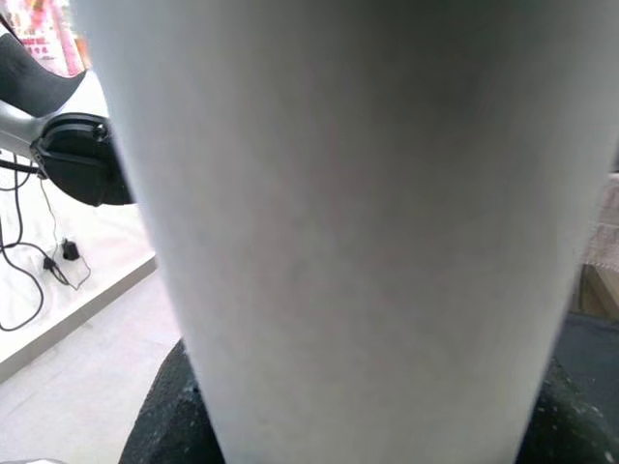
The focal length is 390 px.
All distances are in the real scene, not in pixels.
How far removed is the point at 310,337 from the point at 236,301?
0.012 m

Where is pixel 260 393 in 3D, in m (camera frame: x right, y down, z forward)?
(-0.008, 0.026, 0.062)

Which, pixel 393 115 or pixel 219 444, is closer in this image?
pixel 393 115

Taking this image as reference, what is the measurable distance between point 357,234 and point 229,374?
0.033 meters

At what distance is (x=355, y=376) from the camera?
5.6 cm

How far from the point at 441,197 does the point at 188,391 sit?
52mm

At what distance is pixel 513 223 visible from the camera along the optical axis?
4.6 centimetres

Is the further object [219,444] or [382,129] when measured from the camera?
[219,444]

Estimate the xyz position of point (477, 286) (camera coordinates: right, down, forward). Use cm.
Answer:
(2.1, 0.7, 4.9)

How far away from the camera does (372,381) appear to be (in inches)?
2.19

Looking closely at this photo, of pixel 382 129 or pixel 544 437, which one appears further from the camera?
pixel 544 437

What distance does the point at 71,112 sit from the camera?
28.6cm

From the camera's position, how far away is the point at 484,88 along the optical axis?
0.041m

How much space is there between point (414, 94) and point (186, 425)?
5.9cm

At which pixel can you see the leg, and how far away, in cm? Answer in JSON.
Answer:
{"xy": [368, 243], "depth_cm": 4.7}

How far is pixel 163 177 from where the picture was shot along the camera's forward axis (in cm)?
5.3

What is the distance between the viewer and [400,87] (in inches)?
1.60

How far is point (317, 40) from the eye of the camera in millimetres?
40
